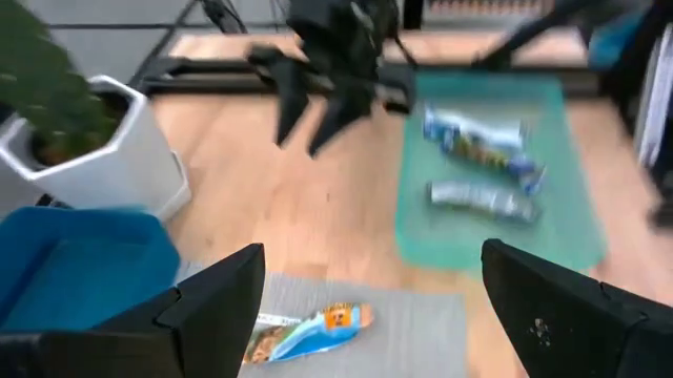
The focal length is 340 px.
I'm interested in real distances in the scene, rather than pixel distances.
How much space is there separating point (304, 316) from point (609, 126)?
48.4cm

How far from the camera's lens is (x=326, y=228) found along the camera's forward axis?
16.14 inches

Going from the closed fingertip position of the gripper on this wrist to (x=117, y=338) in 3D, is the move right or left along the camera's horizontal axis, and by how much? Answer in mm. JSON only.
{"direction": "left", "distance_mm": 41}

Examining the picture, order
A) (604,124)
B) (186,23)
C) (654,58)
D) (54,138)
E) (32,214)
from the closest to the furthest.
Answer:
(54,138)
(32,214)
(654,58)
(604,124)
(186,23)

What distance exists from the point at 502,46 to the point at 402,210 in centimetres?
26.9

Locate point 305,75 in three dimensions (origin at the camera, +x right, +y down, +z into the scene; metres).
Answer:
(-0.034, -0.118, 0.342)

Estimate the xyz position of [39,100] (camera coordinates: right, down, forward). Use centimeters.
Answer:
(-26.1, -8.0, 29.3)

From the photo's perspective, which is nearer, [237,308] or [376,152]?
[237,308]

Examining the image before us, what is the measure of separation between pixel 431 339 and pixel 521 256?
0.27m

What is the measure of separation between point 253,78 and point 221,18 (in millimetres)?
1429

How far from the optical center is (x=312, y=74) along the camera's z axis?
0.34 metres

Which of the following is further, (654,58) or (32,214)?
(654,58)

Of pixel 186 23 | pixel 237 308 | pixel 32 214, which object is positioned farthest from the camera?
pixel 186 23

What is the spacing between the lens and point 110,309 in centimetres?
36.9

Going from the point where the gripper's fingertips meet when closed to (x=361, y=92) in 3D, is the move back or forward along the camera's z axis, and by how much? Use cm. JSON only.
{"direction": "forward", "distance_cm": 21.0}

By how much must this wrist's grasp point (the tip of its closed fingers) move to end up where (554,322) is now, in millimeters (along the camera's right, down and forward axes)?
(37, 10, -35)

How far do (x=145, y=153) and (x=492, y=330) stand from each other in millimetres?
397

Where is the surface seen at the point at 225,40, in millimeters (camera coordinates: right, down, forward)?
(-223, -298, 664)

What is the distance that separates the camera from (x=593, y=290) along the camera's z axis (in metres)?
0.07

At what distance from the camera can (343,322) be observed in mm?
323

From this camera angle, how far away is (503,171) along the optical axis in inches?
17.05

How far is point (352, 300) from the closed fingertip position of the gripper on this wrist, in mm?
264

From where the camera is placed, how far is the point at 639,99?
1.495 feet

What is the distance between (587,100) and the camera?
50.3cm

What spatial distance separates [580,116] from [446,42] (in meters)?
0.25

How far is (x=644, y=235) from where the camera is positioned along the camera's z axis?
37.2cm

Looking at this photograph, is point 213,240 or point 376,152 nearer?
point 213,240
